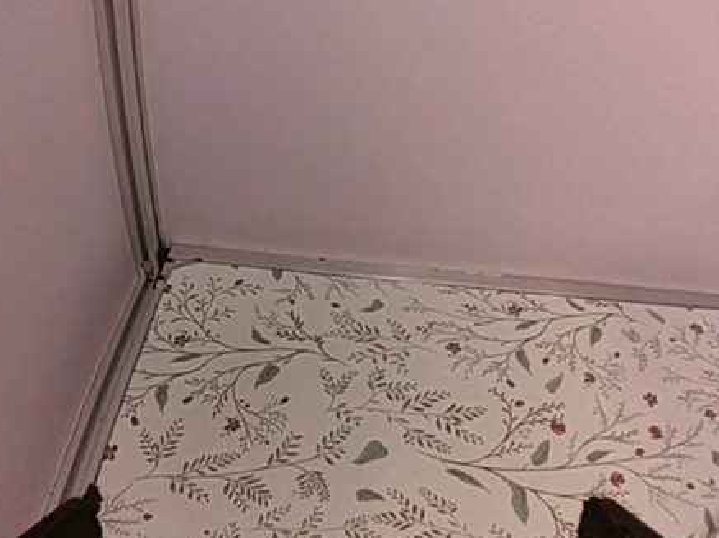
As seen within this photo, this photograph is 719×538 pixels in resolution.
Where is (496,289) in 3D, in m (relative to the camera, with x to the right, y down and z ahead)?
(0.151, 0.023, 0.604)

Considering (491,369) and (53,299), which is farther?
(491,369)

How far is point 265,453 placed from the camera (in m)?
0.433

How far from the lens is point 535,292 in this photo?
23.80 inches

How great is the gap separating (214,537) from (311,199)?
1.131ft

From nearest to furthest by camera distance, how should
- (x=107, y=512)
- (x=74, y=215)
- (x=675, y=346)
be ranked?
(x=107, y=512) → (x=74, y=215) → (x=675, y=346)

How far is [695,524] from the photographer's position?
15.86 inches

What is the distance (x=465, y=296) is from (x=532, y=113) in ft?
0.667

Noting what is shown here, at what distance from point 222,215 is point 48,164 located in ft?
0.764

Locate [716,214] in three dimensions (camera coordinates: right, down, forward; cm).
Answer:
(42.0, -6.1, 56.6)

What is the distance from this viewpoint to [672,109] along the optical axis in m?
0.486

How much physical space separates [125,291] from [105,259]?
0.198ft

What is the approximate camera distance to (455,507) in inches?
16.26

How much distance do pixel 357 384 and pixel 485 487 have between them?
5.73 inches

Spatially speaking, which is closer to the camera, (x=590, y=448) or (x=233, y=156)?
(x=590, y=448)

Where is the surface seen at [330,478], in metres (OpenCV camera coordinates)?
(-0.022, 0.166, 0.424)

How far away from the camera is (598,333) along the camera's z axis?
1.860 ft

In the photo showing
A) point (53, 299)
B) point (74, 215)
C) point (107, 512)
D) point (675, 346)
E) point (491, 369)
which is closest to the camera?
point (107, 512)

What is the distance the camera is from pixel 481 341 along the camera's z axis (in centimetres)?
54.5

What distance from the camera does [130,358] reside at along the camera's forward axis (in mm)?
491

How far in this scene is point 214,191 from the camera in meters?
0.575

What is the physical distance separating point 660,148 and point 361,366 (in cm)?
37.7

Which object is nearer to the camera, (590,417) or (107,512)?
(107,512)
